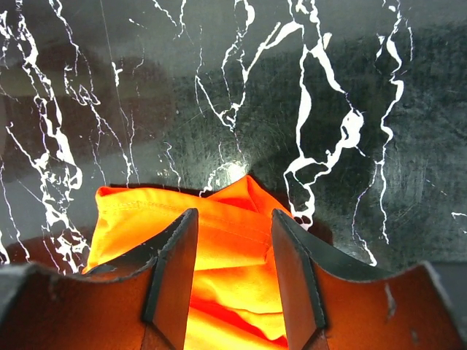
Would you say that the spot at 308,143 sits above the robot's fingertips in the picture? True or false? True.
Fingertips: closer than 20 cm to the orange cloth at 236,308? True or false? True.
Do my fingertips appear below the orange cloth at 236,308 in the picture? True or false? False.
